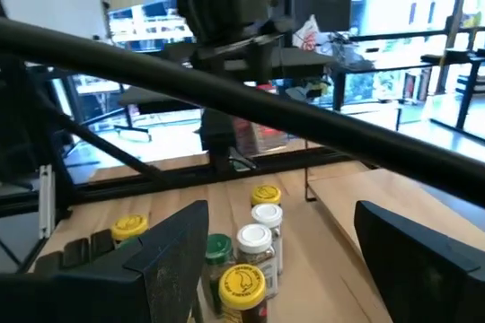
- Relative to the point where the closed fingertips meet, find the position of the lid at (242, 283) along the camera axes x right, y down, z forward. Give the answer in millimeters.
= (-25, 106, 192)
